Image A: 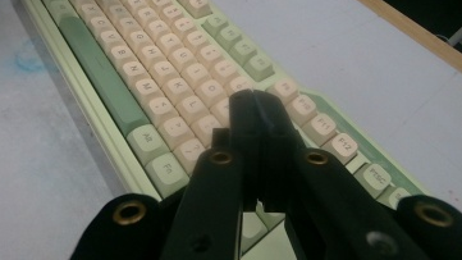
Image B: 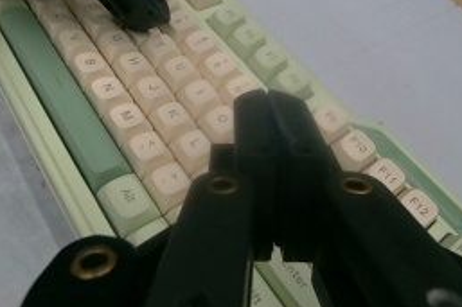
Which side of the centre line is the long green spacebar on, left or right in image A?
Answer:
Left
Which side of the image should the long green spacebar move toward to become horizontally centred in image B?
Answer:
Right
